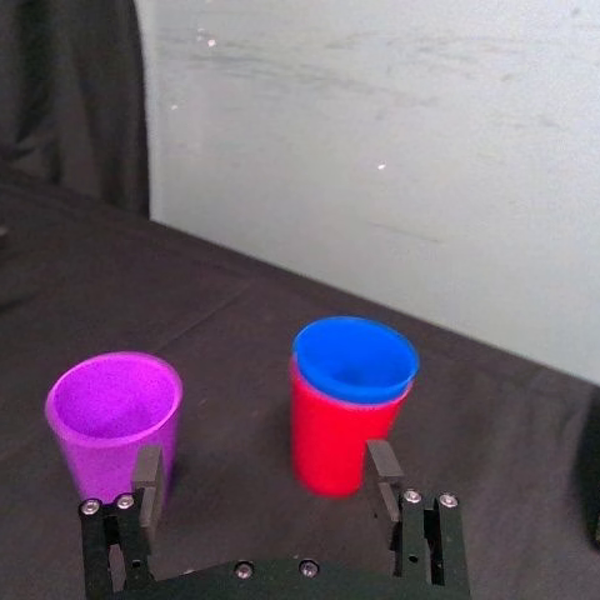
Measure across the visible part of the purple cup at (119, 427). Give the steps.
Actual size: about 5.7 cm
Edge pixels: (51, 427), (175, 427)
Size in pixels = 175 - 51 = 124 px
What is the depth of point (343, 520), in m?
0.280
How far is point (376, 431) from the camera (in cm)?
25.6
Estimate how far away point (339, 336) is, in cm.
29.0
